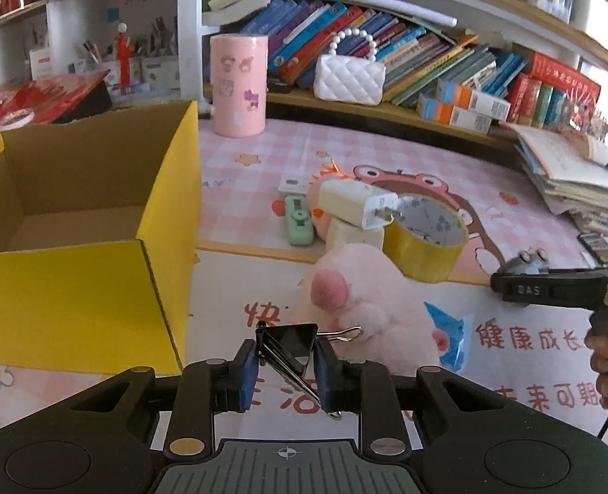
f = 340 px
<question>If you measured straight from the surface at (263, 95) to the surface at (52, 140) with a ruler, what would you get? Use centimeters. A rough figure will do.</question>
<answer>32</answer>
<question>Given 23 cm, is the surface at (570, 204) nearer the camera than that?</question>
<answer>no</answer>
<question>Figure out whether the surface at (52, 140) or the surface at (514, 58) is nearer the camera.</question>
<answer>surface at (52, 140)</answer>
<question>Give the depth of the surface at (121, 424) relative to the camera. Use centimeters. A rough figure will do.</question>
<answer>6</answer>
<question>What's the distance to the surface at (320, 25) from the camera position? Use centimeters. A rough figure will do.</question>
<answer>55</answer>
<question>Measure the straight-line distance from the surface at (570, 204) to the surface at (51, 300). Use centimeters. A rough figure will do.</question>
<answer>64</answer>
